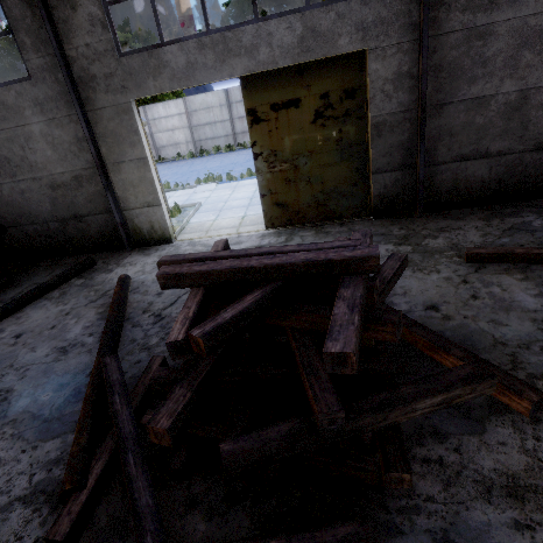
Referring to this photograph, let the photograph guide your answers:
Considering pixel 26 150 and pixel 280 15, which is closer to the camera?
pixel 280 15

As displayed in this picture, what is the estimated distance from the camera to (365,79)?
28.3ft

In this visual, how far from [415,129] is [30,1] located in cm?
927

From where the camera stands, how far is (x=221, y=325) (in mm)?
3666

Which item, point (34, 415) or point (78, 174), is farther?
point (78, 174)

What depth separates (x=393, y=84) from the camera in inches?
334

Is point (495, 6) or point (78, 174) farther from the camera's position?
point (78, 174)

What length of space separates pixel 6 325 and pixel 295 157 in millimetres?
7872

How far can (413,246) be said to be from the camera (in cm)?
826

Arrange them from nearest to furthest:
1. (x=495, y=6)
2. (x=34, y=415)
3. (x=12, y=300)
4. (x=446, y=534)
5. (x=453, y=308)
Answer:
(x=446, y=534), (x=34, y=415), (x=453, y=308), (x=495, y=6), (x=12, y=300)

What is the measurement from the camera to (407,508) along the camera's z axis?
11.6 feet

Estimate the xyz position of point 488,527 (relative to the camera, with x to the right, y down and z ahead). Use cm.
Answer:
(186, 221, 334)

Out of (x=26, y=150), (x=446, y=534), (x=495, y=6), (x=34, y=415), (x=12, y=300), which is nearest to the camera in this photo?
(x=446, y=534)

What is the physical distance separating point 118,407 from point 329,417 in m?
2.79

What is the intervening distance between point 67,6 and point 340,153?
7150 mm

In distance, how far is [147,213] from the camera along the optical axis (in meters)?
10.4

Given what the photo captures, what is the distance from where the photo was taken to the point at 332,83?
874 cm

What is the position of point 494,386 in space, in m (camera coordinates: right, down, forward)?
(2.10, 1.09, 3.71)

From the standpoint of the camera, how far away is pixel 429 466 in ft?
12.7

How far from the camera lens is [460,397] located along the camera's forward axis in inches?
144

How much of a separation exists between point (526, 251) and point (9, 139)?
12.4 m

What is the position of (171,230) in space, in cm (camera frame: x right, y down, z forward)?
(-296, -121, 1075)

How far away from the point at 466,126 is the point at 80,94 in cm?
920
